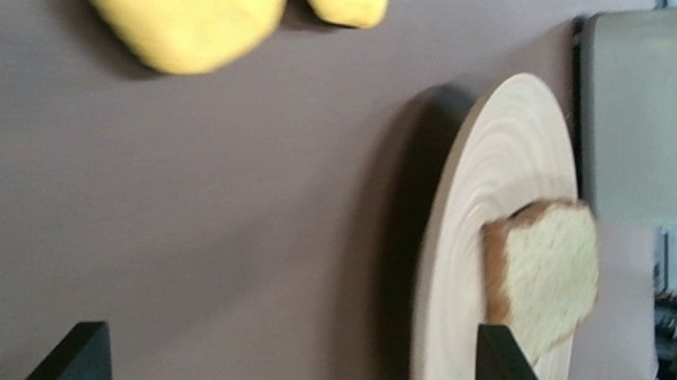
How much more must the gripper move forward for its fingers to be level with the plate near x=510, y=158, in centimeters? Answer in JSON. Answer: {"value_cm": 26.0}
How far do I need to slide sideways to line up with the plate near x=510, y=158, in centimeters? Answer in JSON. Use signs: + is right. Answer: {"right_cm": 13.1}
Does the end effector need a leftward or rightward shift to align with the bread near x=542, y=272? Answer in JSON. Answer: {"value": "right"}
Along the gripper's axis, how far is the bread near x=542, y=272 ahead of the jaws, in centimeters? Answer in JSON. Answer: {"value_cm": 26.1}
